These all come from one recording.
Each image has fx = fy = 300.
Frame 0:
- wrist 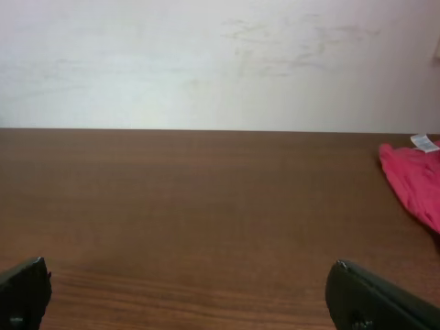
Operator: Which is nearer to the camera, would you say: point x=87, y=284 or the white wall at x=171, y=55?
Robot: The closer one is point x=87, y=284.
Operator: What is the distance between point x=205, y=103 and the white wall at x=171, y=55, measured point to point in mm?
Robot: It comes to 111 mm.
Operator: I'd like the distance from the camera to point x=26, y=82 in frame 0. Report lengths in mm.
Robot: That's 589 mm.
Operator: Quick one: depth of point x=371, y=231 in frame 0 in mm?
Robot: Its depth is about 362 mm.
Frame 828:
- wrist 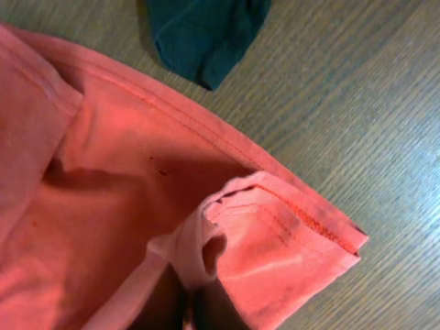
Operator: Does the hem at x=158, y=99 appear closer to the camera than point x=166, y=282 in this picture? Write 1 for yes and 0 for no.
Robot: 0
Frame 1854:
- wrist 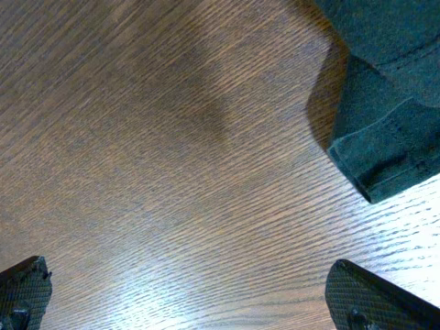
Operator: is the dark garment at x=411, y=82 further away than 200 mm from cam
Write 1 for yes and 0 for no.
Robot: 0
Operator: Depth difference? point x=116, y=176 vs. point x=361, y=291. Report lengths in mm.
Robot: Roughly 77 mm farther from the camera.
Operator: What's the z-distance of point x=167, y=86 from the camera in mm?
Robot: I'd estimate 137 mm.
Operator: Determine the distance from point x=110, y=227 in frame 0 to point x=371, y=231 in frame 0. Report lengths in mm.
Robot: roughly 309 mm
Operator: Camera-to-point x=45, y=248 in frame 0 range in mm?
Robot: About 322 mm from the camera.
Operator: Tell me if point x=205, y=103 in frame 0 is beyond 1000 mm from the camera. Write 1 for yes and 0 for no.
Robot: 0
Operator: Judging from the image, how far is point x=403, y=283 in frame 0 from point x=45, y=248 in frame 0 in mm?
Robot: Straight line: 374 mm.
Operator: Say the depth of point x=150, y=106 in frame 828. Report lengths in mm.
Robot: The camera is 170 mm from point x=150, y=106 in frame 828.
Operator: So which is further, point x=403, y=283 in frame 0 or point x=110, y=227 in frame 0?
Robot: Farther: point x=110, y=227 in frame 0
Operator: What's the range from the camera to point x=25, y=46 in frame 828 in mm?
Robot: Point x=25, y=46 in frame 828 sits about 165 mm away.
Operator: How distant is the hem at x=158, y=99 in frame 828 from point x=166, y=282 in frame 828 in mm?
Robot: It's about 120 mm.
